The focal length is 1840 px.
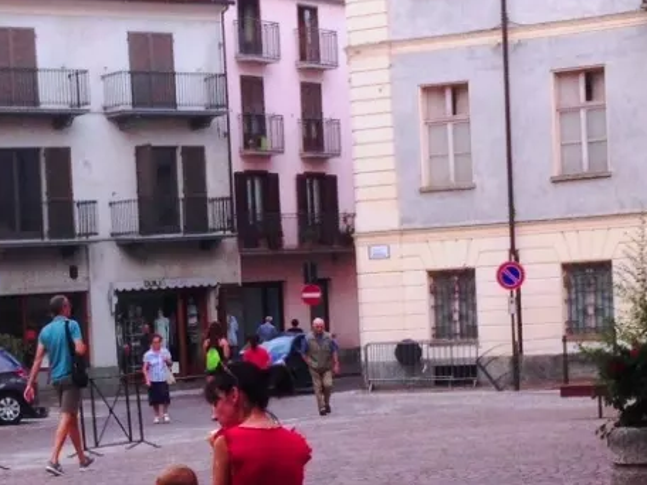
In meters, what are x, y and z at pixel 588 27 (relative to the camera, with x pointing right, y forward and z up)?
(5.41, 37.43, 4.41)

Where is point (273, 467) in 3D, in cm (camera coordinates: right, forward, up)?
(-20, 735, -90)

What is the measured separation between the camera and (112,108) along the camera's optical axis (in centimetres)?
5444

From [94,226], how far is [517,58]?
19357 mm

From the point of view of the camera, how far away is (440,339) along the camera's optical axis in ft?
129

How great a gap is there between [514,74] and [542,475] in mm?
22744

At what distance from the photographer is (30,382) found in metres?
20.4

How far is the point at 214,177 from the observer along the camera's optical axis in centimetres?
5638

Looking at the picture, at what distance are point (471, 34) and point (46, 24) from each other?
1863 centimetres

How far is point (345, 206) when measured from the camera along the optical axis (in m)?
62.0

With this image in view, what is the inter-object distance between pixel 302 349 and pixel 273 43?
54.1ft

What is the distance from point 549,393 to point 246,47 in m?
27.0

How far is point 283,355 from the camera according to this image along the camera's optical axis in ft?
148

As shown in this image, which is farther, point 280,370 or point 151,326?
point 151,326

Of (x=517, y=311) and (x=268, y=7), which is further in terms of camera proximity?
(x=268, y=7)

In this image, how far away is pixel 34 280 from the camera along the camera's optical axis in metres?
53.0

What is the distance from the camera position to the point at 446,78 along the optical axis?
128ft

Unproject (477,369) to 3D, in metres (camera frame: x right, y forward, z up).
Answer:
(3.23, 38.43, -2.67)

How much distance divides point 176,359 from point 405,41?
19.2 meters

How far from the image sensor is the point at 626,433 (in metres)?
12.7

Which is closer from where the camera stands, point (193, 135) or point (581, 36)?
point (581, 36)
